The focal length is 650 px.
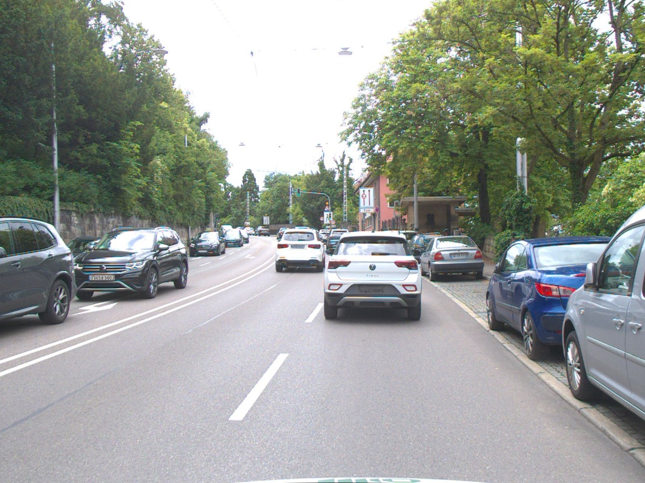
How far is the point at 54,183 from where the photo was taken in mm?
24869

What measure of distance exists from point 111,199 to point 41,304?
21.4 metres

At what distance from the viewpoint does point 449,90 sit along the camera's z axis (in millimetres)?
17847

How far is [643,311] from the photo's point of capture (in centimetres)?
452

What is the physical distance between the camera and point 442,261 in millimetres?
20273

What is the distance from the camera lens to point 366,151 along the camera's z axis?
3198 cm

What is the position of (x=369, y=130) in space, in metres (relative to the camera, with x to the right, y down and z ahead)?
(2.31, -5.25, 32.26)

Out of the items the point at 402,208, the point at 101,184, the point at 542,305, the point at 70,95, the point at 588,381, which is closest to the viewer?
the point at 588,381

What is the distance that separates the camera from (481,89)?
17164 millimetres

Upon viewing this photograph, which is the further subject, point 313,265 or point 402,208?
point 402,208

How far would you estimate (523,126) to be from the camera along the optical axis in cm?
1912

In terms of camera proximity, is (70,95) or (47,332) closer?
(47,332)

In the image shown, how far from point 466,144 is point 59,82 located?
18498 mm

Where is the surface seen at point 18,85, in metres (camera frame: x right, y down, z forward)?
(-10.57, -5.19, 22.80)

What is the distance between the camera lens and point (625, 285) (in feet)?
15.6

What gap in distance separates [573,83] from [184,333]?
12.5 meters

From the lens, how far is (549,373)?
282 inches

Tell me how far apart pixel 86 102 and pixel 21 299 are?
19994 millimetres

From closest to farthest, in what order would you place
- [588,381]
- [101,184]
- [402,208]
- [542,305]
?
[588,381] → [542,305] → [101,184] → [402,208]

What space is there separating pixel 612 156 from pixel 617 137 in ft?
2.12

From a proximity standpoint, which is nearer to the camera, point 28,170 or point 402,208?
point 28,170

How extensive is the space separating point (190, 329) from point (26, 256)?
2770mm

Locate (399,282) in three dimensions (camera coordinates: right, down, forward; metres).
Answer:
(1.27, 0.65, 10.75)
